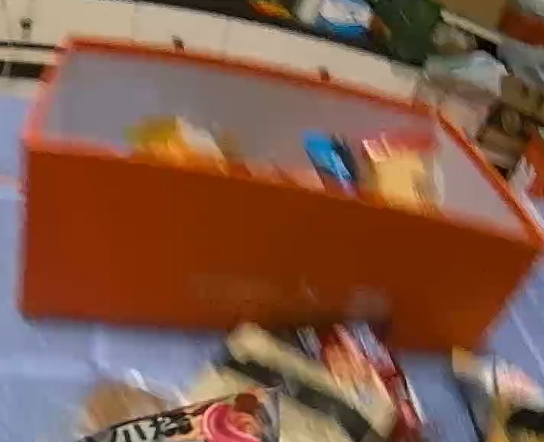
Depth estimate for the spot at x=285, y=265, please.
I'd say 27.9 centimetres.
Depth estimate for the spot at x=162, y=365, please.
I'd say 27.5 centimetres.
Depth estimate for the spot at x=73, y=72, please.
I'd say 36.4 centimetres.
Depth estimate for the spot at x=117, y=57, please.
I'd say 36.8 centimetres.
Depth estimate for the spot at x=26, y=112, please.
I'd say 46.1 centimetres.
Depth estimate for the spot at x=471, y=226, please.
I'd say 28.3 centimetres.
